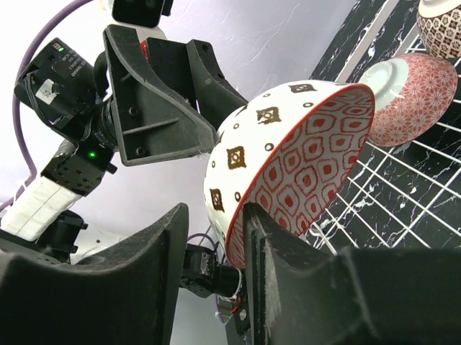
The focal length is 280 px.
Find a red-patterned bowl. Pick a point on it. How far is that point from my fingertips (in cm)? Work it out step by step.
Where the fingertips would meet: at (215, 207), depth ≈ 14.9 cm
Red-patterned bowl: at (413, 85), depth ≈ 29.3 cm
Forward = object depth - fingertip depth = 29.3 - 14.9 = 14.4 cm
Right of the fingertips ≈ 19.9 cm
Down from the fingertips ≈ -11.0 cm
Total distance = √(forward² + right² + down²) = √(14.4² + 19.9² + (-11.0)²) = 26.9 cm
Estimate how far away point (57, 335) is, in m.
0.037
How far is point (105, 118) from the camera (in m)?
0.273
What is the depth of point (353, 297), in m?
0.032
